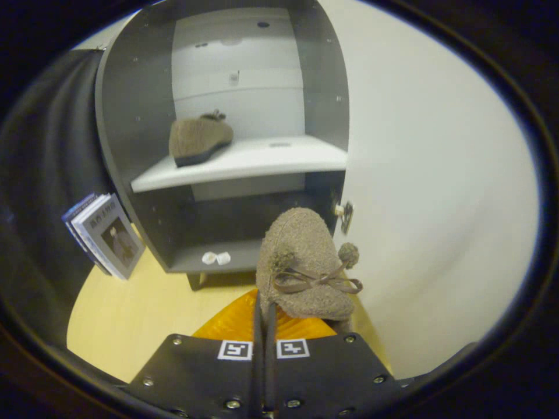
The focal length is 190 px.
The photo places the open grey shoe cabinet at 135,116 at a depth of 20.8cm.
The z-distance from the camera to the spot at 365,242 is 24.9cm.
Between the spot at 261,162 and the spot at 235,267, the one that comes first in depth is the spot at 261,162.
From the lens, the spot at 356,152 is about 23.9cm away.
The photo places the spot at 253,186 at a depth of 57.1cm.
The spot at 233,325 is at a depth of 8.3cm.
